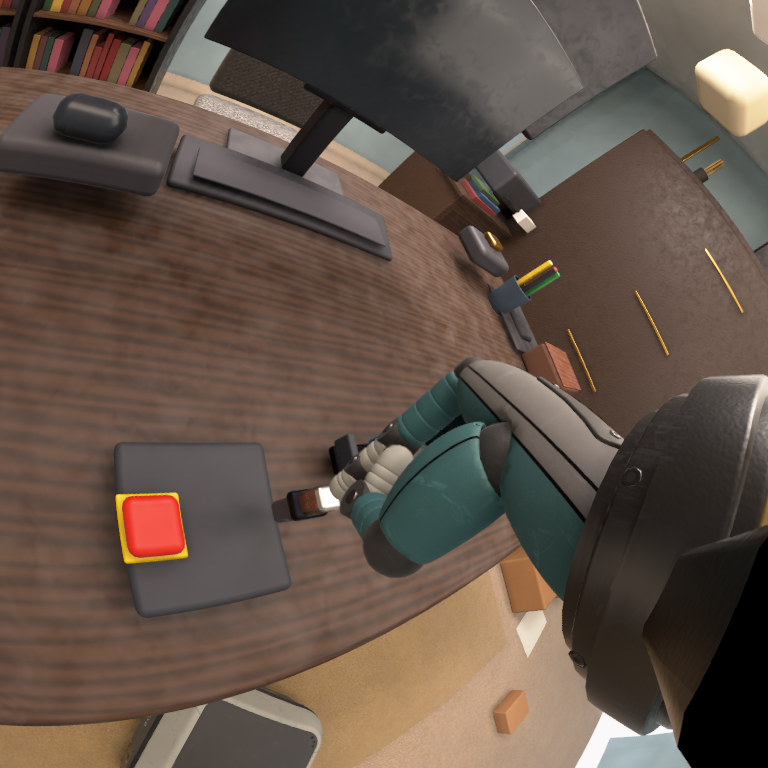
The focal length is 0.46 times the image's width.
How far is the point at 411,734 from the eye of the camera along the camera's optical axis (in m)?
0.913

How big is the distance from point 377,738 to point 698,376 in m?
2.149

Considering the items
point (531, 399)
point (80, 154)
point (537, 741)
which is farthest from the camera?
point (537, 741)

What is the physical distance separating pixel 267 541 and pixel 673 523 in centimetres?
30.1

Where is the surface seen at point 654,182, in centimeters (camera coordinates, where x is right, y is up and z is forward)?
(159.5, 118.8, 140.2)

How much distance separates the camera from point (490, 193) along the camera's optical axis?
1819 millimetres

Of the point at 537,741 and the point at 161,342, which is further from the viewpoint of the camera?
the point at 537,741

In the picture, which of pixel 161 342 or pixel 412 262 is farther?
pixel 412 262

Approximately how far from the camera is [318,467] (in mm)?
387

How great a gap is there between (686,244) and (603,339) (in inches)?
30.14

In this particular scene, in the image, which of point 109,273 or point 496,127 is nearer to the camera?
point 109,273

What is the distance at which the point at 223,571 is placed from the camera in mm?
233

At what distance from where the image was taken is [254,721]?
1.659 ft

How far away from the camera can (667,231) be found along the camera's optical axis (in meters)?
1.385

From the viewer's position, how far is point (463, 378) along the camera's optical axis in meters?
0.108

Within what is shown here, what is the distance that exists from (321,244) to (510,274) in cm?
188.1

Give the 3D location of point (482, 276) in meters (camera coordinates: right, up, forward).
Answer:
(0.329, 0.359, 1.108)

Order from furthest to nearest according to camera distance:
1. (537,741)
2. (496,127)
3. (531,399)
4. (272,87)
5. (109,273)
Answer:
1. (537,741)
2. (272,87)
3. (496,127)
4. (109,273)
5. (531,399)

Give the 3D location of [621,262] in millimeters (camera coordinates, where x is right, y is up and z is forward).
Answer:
(1348, 690, 1604)

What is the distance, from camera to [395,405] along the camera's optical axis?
1.719 feet

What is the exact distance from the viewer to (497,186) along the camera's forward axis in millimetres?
1785

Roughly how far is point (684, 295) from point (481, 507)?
6.803 ft

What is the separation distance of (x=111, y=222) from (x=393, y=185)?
7.106 ft
